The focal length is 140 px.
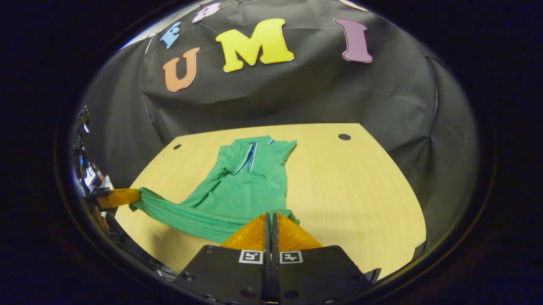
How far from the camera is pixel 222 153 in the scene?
1.561 feet

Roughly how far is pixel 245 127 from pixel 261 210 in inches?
21.97

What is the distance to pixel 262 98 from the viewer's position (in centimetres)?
59.0

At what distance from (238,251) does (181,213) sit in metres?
0.17

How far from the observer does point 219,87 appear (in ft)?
1.87

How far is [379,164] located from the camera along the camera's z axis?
34.0 cm

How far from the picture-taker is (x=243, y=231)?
99mm

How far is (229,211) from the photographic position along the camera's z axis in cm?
29.2

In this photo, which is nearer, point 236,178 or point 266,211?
point 266,211

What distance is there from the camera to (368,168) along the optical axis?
340mm

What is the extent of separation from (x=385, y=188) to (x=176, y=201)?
616mm

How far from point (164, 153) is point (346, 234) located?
2.867 feet

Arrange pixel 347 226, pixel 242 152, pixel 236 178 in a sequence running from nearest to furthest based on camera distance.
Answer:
pixel 347 226, pixel 236 178, pixel 242 152

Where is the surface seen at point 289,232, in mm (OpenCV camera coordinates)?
(14, 76, 100)

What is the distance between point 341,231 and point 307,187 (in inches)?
6.10

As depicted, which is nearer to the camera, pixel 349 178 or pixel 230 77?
pixel 349 178

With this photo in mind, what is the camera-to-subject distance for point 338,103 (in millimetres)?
536

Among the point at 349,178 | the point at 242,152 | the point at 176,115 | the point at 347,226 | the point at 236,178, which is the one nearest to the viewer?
the point at 347,226

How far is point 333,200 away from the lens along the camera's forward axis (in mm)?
284

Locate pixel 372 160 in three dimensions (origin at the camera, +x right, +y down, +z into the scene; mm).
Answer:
(333, 17, 360)

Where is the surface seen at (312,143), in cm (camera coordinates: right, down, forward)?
(14.6, -5.2, 48.3)

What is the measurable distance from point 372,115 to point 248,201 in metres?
0.67

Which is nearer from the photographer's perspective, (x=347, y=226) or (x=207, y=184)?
(x=347, y=226)
